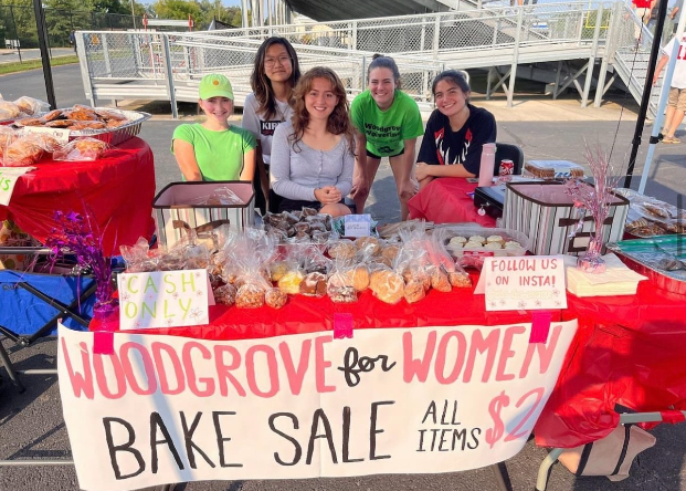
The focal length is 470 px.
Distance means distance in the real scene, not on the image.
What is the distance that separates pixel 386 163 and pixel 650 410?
6.23 m

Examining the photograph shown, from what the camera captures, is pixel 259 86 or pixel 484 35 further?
pixel 484 35

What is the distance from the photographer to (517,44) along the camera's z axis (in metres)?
11.7

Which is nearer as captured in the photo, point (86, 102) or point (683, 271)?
point (683, 271)

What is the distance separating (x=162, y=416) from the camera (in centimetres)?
165

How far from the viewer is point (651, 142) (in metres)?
4.21

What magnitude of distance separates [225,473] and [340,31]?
1212 centimetres

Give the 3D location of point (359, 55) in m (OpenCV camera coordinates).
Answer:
(0.37, -4.25, 10.45)

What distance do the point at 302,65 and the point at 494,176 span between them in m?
8.64

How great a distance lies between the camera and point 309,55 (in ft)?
34.5

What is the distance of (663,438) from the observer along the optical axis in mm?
2414

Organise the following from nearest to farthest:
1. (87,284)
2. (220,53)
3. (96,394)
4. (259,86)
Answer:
1. (96,394)
2. (87,284)
3. (259,86)
4. (220,53)

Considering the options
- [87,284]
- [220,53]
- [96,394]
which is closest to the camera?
[96,394]

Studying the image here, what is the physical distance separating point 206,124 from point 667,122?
9260 mm

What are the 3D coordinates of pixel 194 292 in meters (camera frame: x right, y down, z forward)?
(-0.48, 0.15, 1.53)

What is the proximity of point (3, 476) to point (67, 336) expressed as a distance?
45.9 inches

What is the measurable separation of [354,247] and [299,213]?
1.86 ft

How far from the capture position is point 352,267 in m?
1.72

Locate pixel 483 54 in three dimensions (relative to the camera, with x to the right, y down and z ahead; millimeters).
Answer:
(3712, -5041, 12320)

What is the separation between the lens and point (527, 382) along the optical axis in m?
1.74

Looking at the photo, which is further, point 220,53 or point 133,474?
point 220,53

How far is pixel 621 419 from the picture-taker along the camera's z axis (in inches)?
68.5

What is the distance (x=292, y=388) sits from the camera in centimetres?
165
